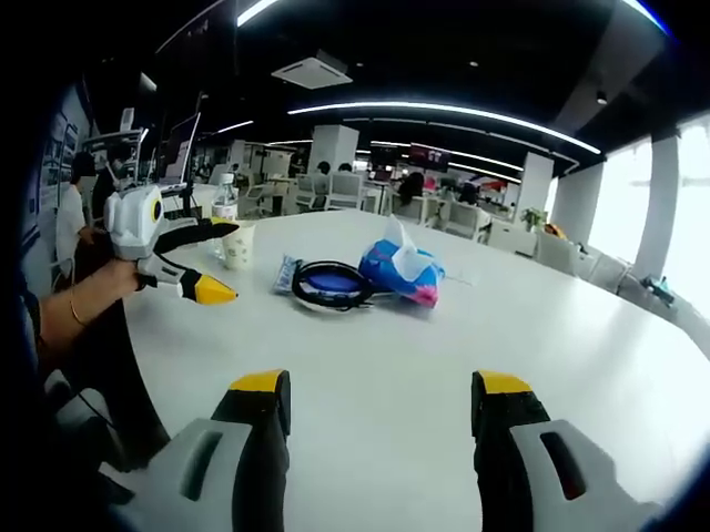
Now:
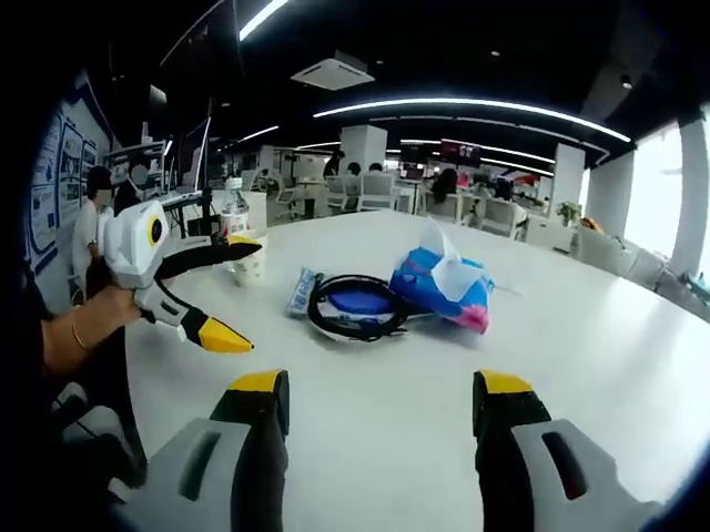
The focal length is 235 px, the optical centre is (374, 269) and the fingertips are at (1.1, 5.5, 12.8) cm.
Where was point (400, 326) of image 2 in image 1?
[366, 300]
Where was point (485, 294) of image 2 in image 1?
[435, 277]
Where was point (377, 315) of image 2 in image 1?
[348, 292]
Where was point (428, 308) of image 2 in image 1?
[390, 288]
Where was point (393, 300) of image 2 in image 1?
[361, 282]
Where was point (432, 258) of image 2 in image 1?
[392, 248]
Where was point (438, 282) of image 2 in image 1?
[397, 266]
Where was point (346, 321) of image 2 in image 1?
[323, 296]
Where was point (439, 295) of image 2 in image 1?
[398, 277]
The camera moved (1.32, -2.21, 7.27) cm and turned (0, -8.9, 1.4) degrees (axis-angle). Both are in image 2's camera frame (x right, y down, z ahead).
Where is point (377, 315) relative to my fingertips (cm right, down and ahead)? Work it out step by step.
In image 1: (348, 292)
Lens distortion: small
With the camera's turn undone = (348, 292) rotated by (0, 8.9, -1.4) degrees = (385, 292)
Disparity in y = 292 - 315 = -23 px
Pixels from centre = 292 - 269 = 23 px
Depth = (focal length * move down - pixels from centre * move ahead) / disparity = (235 * (-2.21) - 23 * 7.27) / (-23) = (-519.35 - 167.21) / (-23) = -686.56 / (-23) = 29.9 cm
Right of the camera = (x - centre x) * depth / focal length = (377 - 374) * 29.9 / 235 = 0.4 cm
Down from the camera = (y - centre y) * depth / focal length = (315 - 269) * 29.9 / 235 = 5.9 cm
From the fingertips = (right, down, depth) - fingertips = (0.4, 5.9, 29.9) - (1.1, 5.5, 12.8) = (-0.7, 0.4, 17.1) cm
Is that point where the fingertips would close? no
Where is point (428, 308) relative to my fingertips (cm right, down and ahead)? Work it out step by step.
In image 1: (390, 288)
Lens distortion: too large to triangulate
Depth by eye ~ 28.3 cm
Right of the camera ~ 6.7 cm
Down from the camera ~ 4.8 cm
From the fingertips = (right, down, depth) - fingertips = (6.7, 4.8, 28.3) - (1.1, 5.5, 12.8) = (5.6, -0.7, 15.5) cm
Is that point where the fingertips would close? no
